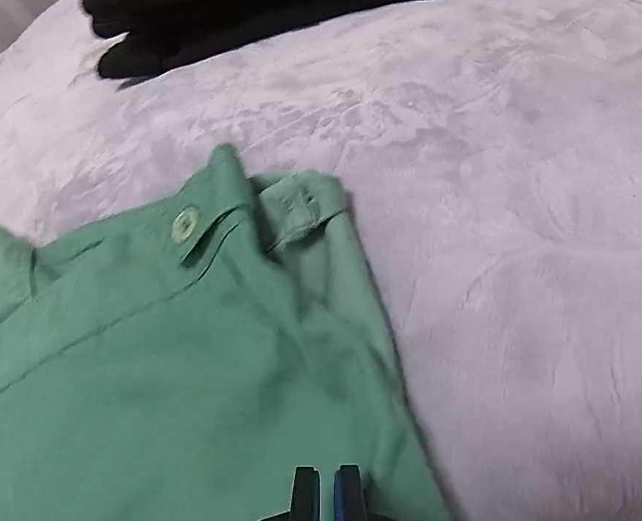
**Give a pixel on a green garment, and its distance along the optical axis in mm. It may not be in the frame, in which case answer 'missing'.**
<128, 445>, 164 mm

